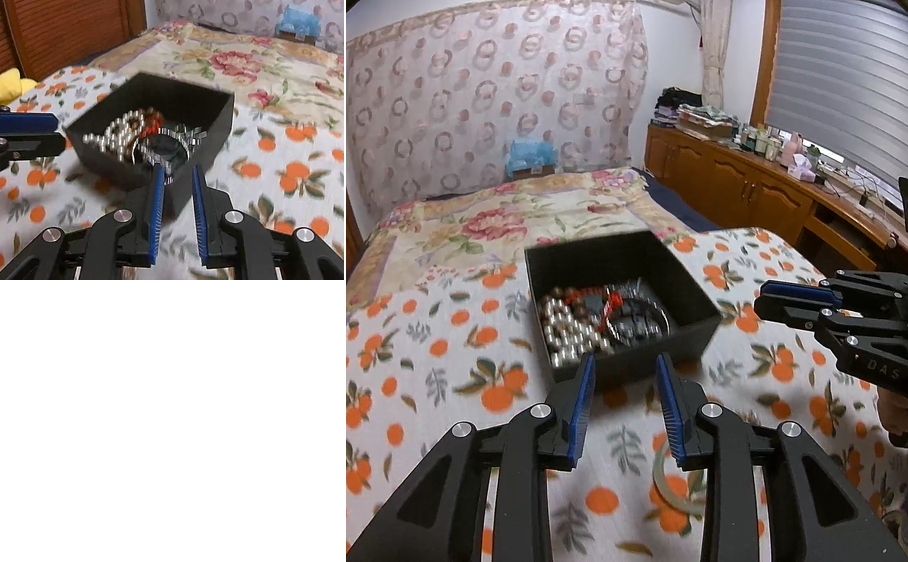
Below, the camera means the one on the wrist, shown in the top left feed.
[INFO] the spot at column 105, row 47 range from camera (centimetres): 119
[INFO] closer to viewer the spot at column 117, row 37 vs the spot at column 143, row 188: spot at column 143, row 188
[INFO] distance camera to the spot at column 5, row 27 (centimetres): 68
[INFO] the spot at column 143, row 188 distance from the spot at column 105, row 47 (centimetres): 126
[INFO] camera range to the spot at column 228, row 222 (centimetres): 8
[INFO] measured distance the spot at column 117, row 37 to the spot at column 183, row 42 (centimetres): 39
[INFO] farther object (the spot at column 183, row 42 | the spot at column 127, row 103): spot at column 183, row 42
